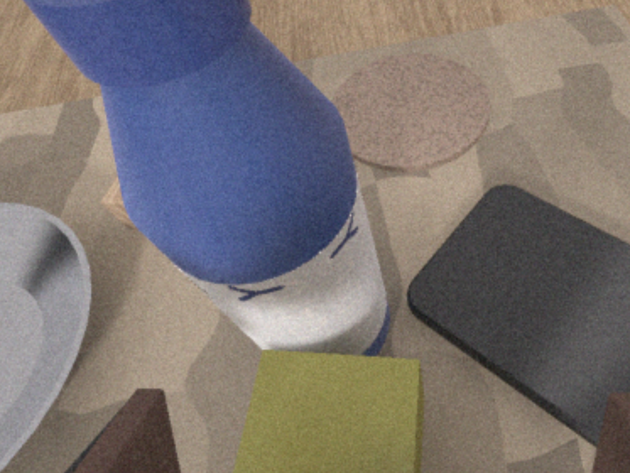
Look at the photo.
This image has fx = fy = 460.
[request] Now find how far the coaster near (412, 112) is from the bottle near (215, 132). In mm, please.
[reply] My estimate is 177 mm.
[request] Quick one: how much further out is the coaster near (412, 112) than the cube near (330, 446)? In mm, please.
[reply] 115 mm behind.
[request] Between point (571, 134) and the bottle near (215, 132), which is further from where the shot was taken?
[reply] Point (571, 134), it's more distant.
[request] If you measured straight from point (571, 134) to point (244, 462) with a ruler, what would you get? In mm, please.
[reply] ~201 mm
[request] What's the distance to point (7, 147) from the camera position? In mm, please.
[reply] I'd estimate 297 mm.
